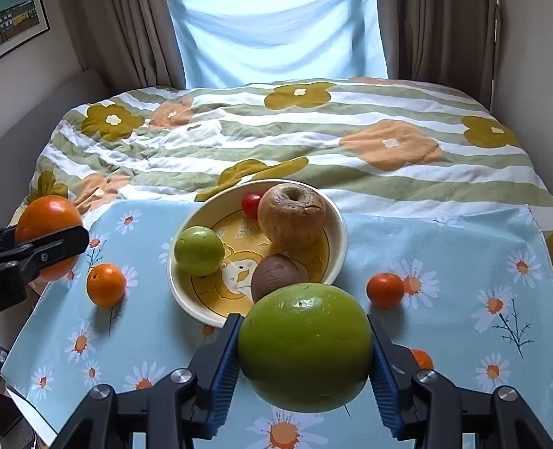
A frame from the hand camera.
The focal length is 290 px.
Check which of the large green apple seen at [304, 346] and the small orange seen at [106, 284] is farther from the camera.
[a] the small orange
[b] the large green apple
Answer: [a]
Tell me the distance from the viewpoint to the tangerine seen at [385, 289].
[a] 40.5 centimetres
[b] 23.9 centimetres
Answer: [b]
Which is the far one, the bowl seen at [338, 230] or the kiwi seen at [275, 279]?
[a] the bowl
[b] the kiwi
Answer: [a]
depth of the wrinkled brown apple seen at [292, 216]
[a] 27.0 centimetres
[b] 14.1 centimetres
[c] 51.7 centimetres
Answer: [a]
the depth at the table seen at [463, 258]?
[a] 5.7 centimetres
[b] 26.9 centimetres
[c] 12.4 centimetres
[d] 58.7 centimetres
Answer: [b]
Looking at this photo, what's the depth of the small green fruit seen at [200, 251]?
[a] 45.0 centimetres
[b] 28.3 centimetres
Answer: [b]
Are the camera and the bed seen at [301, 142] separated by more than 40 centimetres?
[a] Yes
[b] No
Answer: [a]
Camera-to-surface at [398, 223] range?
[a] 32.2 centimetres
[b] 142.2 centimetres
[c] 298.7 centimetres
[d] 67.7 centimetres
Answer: [a]
